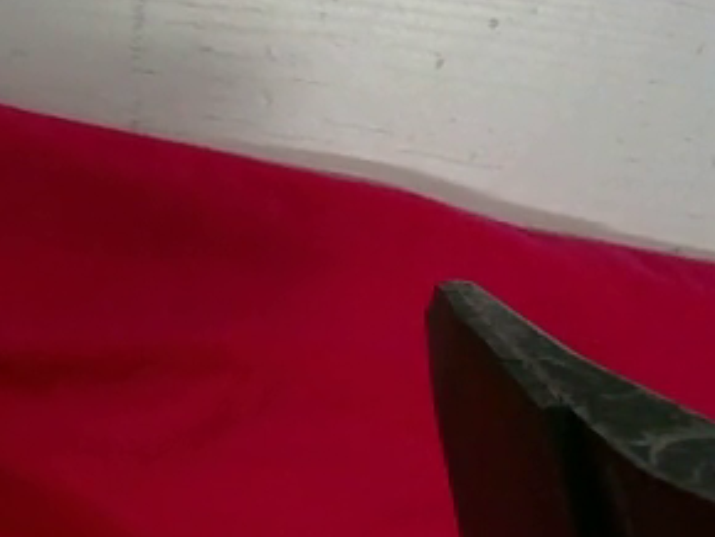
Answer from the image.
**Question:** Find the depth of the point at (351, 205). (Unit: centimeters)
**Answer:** 20.8 centimeters.

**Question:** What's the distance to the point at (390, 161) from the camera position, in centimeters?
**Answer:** 21.1 centimeters.

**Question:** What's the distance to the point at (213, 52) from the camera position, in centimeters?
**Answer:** 19.1 centimeters.

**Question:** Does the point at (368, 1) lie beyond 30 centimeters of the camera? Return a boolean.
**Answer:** False

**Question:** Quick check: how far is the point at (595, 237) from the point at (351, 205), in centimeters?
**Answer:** 6.1 centimeters.

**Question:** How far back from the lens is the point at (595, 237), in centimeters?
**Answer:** 23.2 centimeters.

